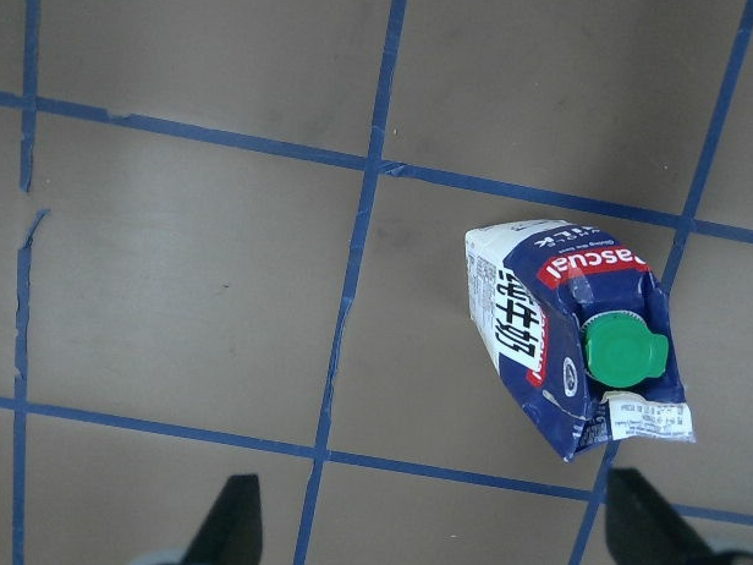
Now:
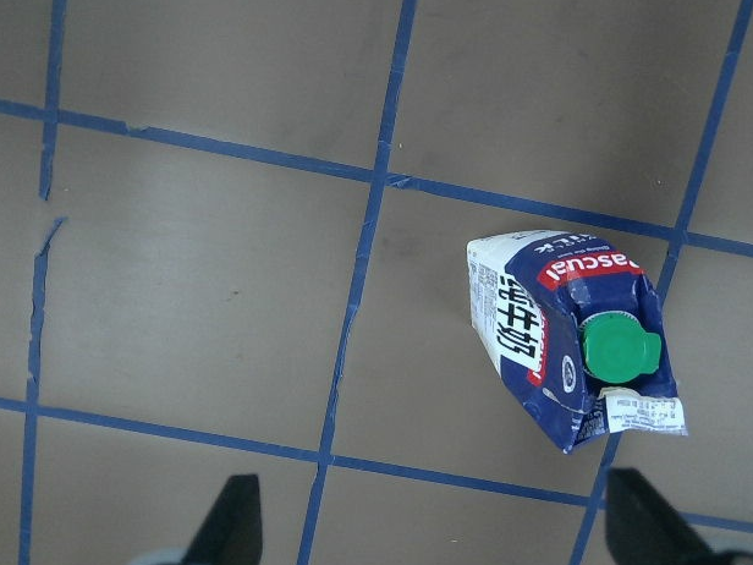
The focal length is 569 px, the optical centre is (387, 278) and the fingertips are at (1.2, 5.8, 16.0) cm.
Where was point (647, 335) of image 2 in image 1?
[653, 337]
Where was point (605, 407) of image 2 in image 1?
[609, 413]
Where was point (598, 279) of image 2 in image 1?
[602, 276]
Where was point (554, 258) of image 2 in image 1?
[555, 254]
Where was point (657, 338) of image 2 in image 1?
[663, 339]
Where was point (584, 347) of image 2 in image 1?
[586, 349]
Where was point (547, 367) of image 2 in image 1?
[547, 368]
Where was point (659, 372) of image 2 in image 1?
[666, 375]
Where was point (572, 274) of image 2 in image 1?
[574, 271]
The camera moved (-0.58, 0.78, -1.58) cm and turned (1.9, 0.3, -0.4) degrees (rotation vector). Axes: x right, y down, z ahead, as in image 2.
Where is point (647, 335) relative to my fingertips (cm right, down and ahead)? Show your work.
Match in image 1: (653, 337)
Lens distortion: small
Without the rotation = (653, 337) rotated by (-1.9, -0.3, 0.4) degrees = (650, 358)
Shift in y = 358 - 335 = 23 px
Pixels from centre = 358 - 278 = 80 px
Depth = (focal length × move down - pixels from centre × move ahead) / shift = (569 × 0.78 - 80 × (-1.58)) / 23 = (443.82 - (-126.4)) / 23 = 570.22 / 23 = 24.8 cm
Right of the camera = (x - centre x) × depth / focal length = (647 - 387) × 24.8 / 569 = 11.3 cm
Down from the camera = (y - centre y) × depth / focal length = (335 - 278) × 24.8 / 569 = 2.5 cm
Offset = (right, down, depth) - fingertips = (11.3, 2.5, 24.8) - (1.2, 5.8, 16.0) = (10.1, -3.3, 8.8) cm
Between the fingers? no
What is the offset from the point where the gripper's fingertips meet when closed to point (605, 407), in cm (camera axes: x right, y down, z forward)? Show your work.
Match in image 1: (609, 413)
Lens distortion: small
Without the rotation = (609, 413) rotated by (-1.9, -0.3, 0.4) degrees = (606, 434)
Shift in y = 434 - 407 = 27 px
Pixels from centre = 434 - 278 = 156 px
Depth = (focal length × move down - pixels from centre × move ahead) / shift = (569 × 0.78 - 156 × (-1.58)) / 27 = (443.82 - (-246.48)) / 27 = 690.3 / 27 = 25.6 cm
Right of the camera = (x - centre x) × depth / focal length = (605 - 387) × 25.6 / 569 = 9.8 cm
Down from the camera = (y - centre y) × depth / focal length = (407 - 278) × 25.6 / 569 = 5.8 cm
Offset = (right, down, depth) - fingertips = (9.8, 5.8, 25.6) - (1.2, 5.8, 16.0) = (8.6, 0.0, 9.6) cm
Between the fingers? no
